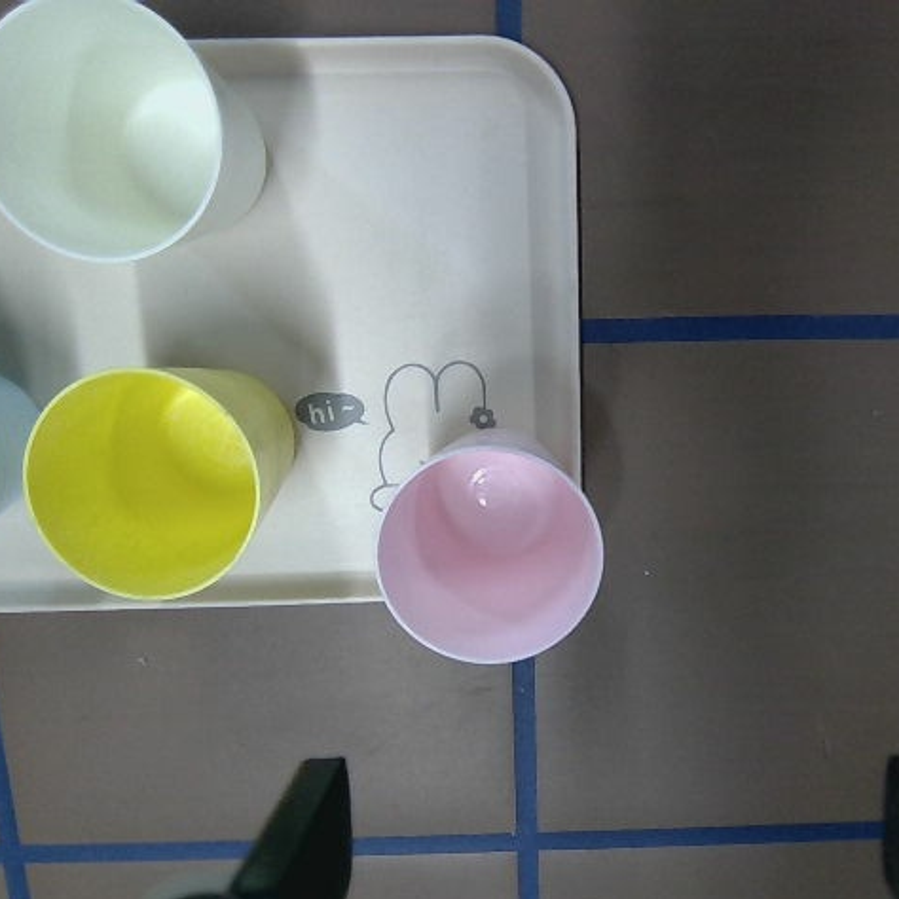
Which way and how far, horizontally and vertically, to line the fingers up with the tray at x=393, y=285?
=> That's 0.080 metres left and 0.105 metres up.
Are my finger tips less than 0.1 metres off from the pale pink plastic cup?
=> Nope
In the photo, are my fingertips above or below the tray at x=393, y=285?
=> The fingertips appear below the tray at x=393, y=285 in the photo.
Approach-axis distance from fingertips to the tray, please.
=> 0.207 metres ahead.
